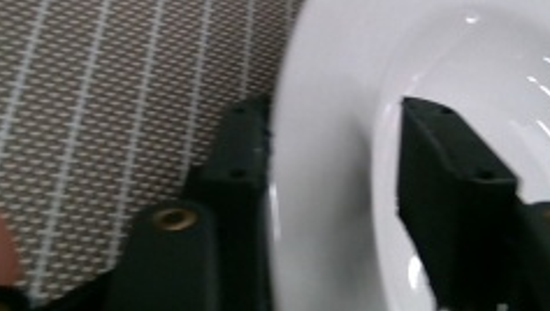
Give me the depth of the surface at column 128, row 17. 12.3 cm or so.
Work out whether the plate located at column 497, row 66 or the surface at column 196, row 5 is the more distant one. The farther one is the plate located at column 497, row 66.
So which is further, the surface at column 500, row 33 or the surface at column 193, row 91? I'd go with the surface at column 500, row 33.
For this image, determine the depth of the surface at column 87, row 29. Looks like 11.7 cm.
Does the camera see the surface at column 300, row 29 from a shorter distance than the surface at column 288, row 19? yes
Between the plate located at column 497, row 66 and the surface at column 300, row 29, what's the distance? Just about 10.8 cm.
